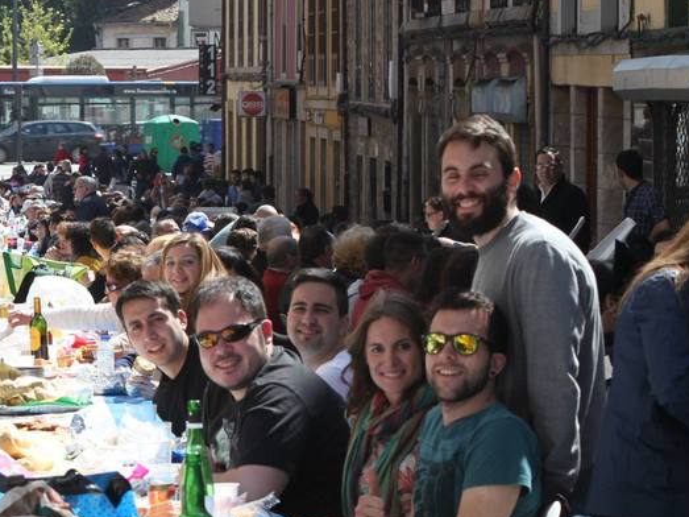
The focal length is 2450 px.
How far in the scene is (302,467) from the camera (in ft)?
27.8

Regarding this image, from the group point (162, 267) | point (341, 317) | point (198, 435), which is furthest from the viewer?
point (162, 267)

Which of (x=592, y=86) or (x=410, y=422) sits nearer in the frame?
(x=410, y=422)

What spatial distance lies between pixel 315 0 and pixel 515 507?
39327 mm

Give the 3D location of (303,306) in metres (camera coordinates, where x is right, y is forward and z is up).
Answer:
(-0.17, 10.06, -0.20)

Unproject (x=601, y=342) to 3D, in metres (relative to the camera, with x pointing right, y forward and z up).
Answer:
(0.79, 7.63, -0.26)

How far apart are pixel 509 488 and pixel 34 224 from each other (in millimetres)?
23597

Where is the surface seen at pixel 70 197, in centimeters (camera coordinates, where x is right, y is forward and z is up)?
(-394, 3511, 88)

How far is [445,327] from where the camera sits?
704 cm

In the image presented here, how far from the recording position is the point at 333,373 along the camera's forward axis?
9731 millimetres

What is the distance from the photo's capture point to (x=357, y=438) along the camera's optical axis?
26.3 feet

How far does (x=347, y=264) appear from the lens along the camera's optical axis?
13750 mm

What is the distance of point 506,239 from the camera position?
298 inches

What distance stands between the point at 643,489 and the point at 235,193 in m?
35.9

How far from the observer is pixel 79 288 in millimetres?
15352

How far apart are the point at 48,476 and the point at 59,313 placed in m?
7.18

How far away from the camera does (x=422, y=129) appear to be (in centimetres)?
3468

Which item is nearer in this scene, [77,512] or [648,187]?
[77,512]

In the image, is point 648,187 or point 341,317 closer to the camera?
point 341,317

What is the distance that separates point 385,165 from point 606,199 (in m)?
13.7

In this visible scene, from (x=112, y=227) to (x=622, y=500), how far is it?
1192 centimetres

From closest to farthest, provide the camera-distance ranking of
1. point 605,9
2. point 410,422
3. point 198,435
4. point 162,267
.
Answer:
point 198,435 → point 410,422 → point 162,267 → point 605,9

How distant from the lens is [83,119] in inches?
3003
